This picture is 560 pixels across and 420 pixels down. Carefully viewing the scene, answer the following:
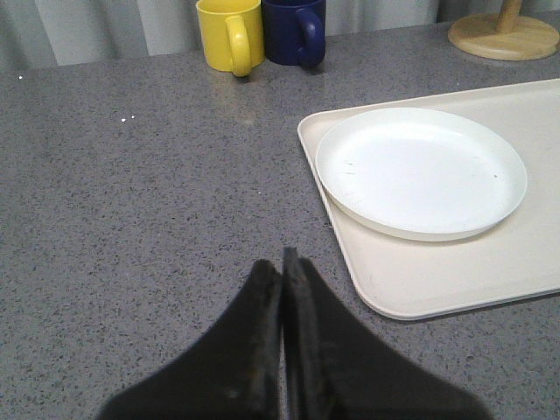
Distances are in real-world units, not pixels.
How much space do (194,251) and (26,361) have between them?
134 mm

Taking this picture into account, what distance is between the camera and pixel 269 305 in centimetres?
9.4

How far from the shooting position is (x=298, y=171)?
1.400 feet

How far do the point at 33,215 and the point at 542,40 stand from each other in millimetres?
656

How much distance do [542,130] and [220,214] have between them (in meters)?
0.345

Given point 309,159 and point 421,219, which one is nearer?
point 421,219

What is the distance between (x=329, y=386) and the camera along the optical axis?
0.211 feet

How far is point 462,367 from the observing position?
271mm

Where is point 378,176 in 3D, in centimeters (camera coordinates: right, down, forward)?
(9.3, -1.4, 40.9)

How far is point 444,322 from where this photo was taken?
29.5 centimetres

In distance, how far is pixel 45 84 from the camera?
0.597 meters

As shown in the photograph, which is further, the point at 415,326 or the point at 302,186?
the point at 302,186

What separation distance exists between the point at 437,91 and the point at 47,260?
45.7cm

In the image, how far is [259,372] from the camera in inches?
2.70

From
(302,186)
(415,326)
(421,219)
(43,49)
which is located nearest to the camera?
(415,326)

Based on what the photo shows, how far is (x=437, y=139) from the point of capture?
1.468 feet

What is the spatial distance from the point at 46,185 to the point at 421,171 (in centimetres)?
36.6

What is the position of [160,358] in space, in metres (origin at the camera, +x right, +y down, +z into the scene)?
(-0.079, 0.111, 0.285)

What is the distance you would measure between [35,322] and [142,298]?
0.247 feet

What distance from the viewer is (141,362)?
283 mm

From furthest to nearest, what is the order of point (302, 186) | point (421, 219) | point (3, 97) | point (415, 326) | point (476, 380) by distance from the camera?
point (3, 97) > point (302, 186) > point (421, 219) > point (415, 326) > point (476, 380)

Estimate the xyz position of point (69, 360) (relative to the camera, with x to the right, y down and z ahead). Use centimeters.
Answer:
(-14.0, 11.3, 28.8)

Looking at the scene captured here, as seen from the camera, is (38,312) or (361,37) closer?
(38,312)
